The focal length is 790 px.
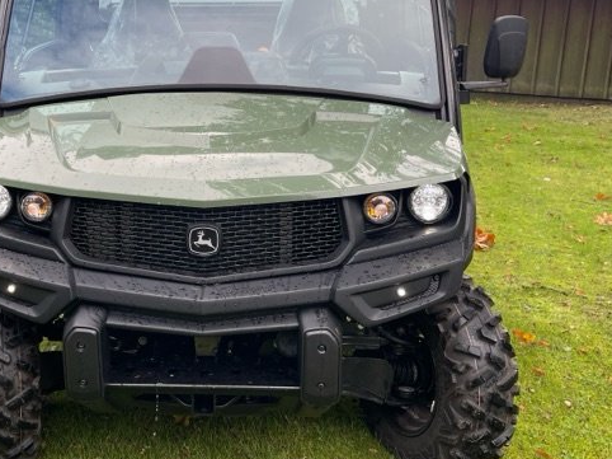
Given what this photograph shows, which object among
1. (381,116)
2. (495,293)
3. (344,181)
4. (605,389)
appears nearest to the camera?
(344,181)

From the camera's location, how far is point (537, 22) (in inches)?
727

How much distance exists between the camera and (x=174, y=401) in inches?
109

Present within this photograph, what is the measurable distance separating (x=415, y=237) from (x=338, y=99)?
0.78 meters

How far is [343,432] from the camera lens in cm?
350

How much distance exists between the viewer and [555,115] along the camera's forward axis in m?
16.3

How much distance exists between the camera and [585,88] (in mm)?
18725

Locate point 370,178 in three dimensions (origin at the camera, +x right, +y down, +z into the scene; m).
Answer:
(0.20, -0.17, 2.58)

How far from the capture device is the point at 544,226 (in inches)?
284

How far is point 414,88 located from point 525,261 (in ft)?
10.7

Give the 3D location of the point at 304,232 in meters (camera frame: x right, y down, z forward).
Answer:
(-0.01, 0.01, 2.60)

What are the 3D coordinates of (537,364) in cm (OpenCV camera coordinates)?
(121, 70, 433)

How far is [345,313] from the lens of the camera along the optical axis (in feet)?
8.51

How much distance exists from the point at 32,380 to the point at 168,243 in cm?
79

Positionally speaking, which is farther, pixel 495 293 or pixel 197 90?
pixel 495 293

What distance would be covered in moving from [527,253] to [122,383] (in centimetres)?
444

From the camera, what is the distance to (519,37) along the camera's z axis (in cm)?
335

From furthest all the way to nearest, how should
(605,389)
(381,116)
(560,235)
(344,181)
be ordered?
(560,235)
(605,389)
(381,116)
(344,181)

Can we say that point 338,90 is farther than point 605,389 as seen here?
No

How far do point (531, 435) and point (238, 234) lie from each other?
1834mm

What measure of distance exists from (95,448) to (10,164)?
4.30 feet

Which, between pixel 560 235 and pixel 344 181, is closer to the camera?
pixel 344 181

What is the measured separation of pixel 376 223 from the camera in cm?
264
